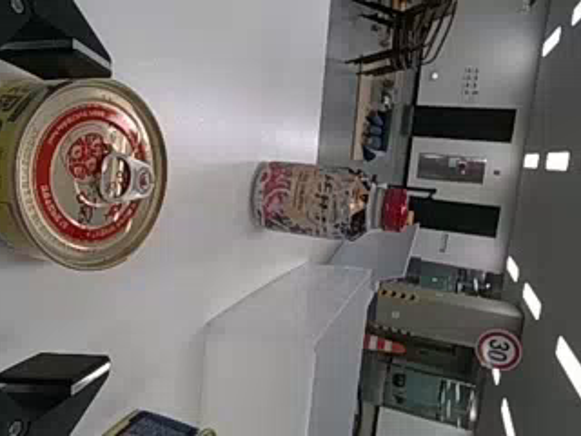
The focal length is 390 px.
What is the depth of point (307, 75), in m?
0.461
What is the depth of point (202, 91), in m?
0.274
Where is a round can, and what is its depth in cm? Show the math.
Pixel: (69, 155)
Edge pixels: (67, 82), (67, 266)
Span in the image = 266 − 82 = 184 px
Actual span ≈ 6.9 cm
Depth = focal length × actual span / span in the image = 390 × 6.9 / 184 = 14.6 cm
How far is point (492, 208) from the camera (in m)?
9.024
